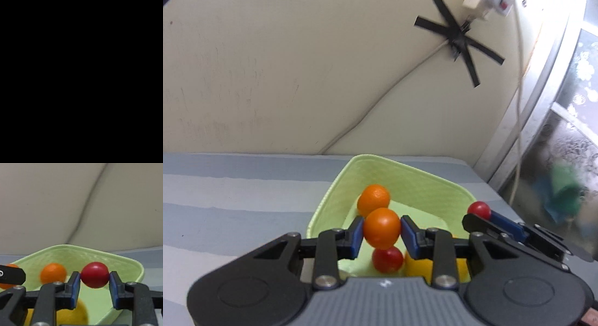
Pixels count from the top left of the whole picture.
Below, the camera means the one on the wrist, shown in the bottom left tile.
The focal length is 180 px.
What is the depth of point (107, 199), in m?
0.366
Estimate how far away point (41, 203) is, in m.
0.380
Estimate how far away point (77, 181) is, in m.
0.357
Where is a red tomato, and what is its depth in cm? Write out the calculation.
Pixel: (94, 274)
Edges: (94, 261), (94, 288)
Size in pixels = 288 − 261 = 27 px
True size ≈ 2.2 cm
Distance = focal length × true size / size in pixels = 180 × 2.2 / 27 = 14.7 cm
